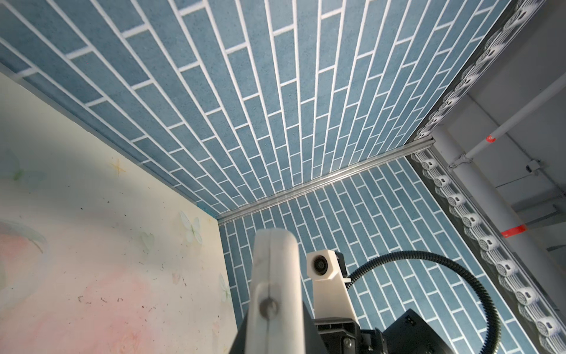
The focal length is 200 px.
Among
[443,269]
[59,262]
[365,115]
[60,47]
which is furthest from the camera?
[443,269]

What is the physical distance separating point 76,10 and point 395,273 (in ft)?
3.025

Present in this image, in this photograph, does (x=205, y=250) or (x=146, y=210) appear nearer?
(x=146, y=210)

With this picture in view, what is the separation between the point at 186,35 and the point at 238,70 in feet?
0.294

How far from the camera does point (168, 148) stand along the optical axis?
1.507ft

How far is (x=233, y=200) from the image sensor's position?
0.783m

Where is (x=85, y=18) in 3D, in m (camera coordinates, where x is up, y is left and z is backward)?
(0.203, 0.234, -0.246)

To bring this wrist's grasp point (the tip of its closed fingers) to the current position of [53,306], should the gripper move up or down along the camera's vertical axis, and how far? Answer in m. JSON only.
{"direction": "down", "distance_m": 0.062}

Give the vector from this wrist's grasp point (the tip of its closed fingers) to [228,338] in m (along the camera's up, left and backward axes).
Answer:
(-0.342, 0.134, -0.484)

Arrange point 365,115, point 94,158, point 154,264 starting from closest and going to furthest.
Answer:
1. point 94,158
2. point 154,264
3. point 365,115

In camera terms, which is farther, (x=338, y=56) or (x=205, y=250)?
(x=205, y=250)

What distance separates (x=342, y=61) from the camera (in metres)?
0.401

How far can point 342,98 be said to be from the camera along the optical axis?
0.490 meters

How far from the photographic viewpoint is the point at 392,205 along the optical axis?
0.774m

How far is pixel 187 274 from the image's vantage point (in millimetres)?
476

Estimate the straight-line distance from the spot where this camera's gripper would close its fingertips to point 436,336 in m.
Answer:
0.225

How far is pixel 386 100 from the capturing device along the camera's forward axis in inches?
21.53

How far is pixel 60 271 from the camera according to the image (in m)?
0.229

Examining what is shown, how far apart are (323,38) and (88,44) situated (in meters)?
0.352

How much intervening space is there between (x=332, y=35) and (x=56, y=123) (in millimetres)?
451

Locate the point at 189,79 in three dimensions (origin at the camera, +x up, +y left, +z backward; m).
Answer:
(0.184, 0.149, -0.343)

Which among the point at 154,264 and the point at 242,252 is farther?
the point at 242,252

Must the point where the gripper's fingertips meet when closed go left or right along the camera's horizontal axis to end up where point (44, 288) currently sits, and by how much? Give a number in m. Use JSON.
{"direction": "left", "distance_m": 0.245}

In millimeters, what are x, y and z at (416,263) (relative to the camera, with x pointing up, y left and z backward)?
(-229, -493, -690)

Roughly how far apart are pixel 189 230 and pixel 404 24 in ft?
2.123

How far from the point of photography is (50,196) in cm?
24.4

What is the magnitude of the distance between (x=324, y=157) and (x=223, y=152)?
367mm
